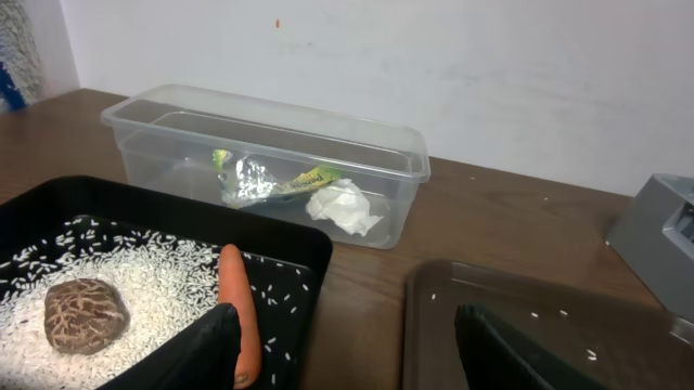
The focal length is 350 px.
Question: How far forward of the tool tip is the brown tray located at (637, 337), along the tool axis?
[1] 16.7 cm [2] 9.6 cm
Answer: 1

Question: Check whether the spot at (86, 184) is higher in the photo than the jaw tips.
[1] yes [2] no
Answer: 1

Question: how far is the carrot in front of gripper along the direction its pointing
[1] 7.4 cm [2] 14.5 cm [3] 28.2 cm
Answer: 2

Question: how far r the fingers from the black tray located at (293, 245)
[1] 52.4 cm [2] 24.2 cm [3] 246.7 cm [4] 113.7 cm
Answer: 2

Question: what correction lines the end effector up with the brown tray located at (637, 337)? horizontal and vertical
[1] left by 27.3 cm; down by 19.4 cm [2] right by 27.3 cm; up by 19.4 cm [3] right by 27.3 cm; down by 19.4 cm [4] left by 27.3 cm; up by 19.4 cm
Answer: 3

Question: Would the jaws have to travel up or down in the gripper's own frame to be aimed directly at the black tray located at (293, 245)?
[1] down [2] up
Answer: 1

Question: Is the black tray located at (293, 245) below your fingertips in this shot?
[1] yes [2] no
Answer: 2

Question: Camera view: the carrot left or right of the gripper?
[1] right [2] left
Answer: 2

